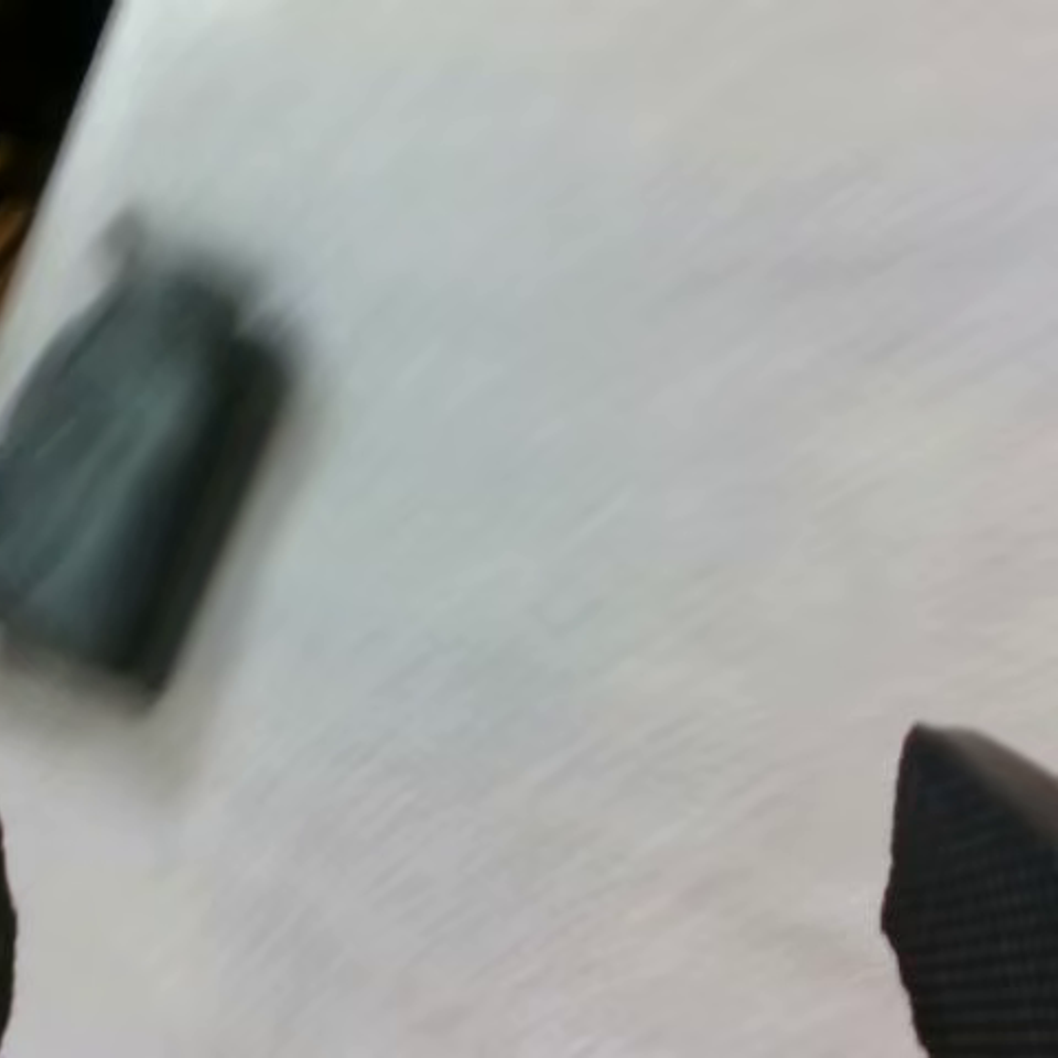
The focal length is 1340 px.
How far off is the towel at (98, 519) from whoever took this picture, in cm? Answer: about 54.3 centimeters
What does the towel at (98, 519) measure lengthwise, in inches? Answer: about 7.4 inches
